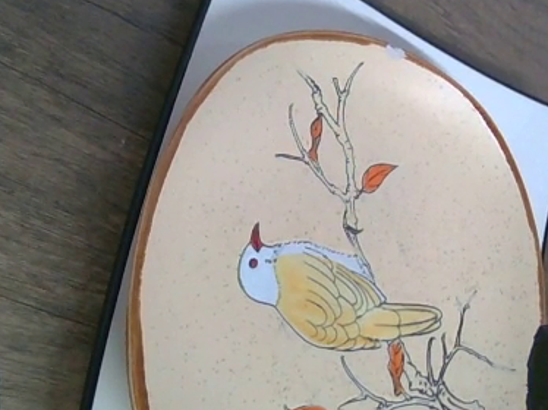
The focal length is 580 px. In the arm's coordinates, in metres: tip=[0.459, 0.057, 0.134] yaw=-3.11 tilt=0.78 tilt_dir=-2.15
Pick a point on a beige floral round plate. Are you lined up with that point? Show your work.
Beige floral round plate: at (334, 315)
Going straight down, the gripper lands at: (123, 325)
Offset right in the image ≈ 0.088 m
Offset up in the image ≈ -0.003 m
Image right, in the arm's axes = (cos(yaw), sin(yaw)) = (cos(-3.11), sin(-3.11)) = (-1.000, -0.032)
Image up, in the arm's axes = (-sin(yaw), cos(yaw)) = (0.032, -1.000)
Move = offset right × image right + offset up × image up = 0.088 × (-1.000, -0.032) + (-0.003) × (0.032, -1.000) = (-0.088, 0.000) m
Goal = tip + move = (0.459, 0.057) + (-0.088, 0.000) = (0.371, 0.057) m
Length of the move = √((-0.088)² + 0.000²) = 0.088 m
Lined up (within 0.02 m)? 0.088 ≥ 0.02, so no
